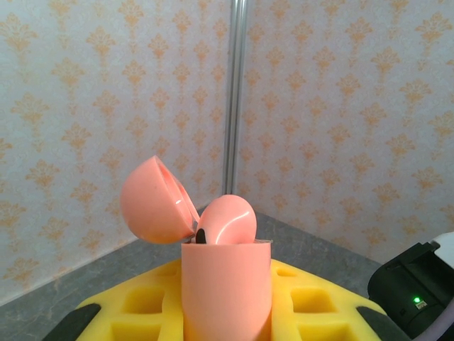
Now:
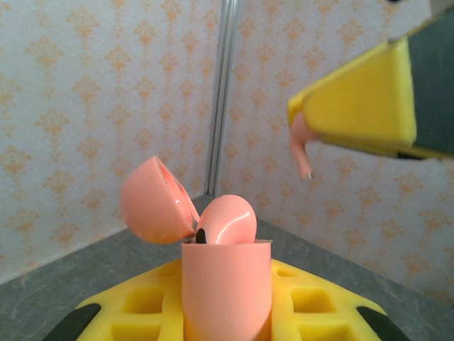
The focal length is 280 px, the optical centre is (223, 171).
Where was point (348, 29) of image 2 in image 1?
[356, 28]
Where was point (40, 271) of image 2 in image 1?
[70, 275]
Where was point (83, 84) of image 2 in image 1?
[103, 99]
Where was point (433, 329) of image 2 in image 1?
out of view
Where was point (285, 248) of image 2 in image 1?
[304, 248]
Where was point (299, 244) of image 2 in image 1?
[317, 244]
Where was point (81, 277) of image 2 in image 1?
[109, 281]
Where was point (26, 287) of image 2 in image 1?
[59, 290]
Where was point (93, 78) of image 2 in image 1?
[112, 93]
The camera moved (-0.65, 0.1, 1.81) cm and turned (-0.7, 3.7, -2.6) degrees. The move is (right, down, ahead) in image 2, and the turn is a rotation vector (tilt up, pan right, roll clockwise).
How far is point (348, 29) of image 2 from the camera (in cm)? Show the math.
Same point in image 1: (356, 28)
Lens distortion: small
Corrected for the turn = (356, 28) rotated by (0.7, -3.7, 2.6) degrees = (341, 33)
Parallax in x = 341 - 348 = -7 px, too small to triangulate
Estimated depth ≈ 63.5 cm
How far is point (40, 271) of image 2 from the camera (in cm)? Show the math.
Same point in image 1: (70, 275)
Lens distortion: small
Corrected for the turn = (70, 275) rotated by (0.7, -3.7, 2.6) degrees = (42, 267)
Parallax in y = 267 - 271 = -4 px, too small to triangulate
Estimated depth ≈ 55.1 cm
